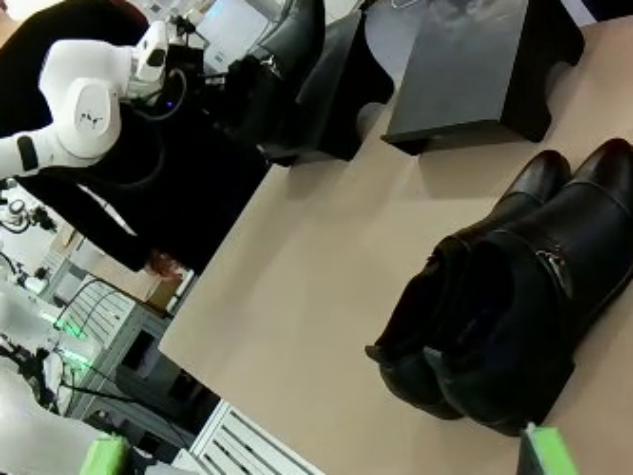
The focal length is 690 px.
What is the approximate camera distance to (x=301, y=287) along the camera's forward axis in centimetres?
93.5

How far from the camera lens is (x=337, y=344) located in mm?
775

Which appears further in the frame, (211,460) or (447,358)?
(211,460)

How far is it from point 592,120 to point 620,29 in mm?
140

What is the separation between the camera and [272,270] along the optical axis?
1031 mm

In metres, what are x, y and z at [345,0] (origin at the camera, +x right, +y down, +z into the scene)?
(0.178, -1.452, 4.060)

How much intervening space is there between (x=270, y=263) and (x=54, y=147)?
372mm

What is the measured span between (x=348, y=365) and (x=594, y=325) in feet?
0.983

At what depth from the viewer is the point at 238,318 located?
1027 mm

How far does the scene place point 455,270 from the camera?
1.685 ft

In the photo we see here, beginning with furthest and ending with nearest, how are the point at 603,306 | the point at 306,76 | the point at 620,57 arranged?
1. the point at 306,76
2. the point at 620,57
3. the point at 603,306

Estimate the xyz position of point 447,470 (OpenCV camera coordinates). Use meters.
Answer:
(0.107, 0.188, 0.531)

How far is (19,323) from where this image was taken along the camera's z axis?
1951 mm

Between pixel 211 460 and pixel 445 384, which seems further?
pixel 211 460

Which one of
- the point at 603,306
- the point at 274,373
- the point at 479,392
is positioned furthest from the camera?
the point at 274,373

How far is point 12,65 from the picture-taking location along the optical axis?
1.346 meters

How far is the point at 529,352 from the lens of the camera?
0.470 meters

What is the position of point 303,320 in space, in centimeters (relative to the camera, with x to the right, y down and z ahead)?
(-1.7, 10.5, 87.5)

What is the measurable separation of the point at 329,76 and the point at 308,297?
375 millimetres

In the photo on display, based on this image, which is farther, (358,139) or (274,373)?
(358,139)

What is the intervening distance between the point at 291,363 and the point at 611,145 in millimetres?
457

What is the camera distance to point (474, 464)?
51.6 centimetres

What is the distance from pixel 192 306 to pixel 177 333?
2.21 inches
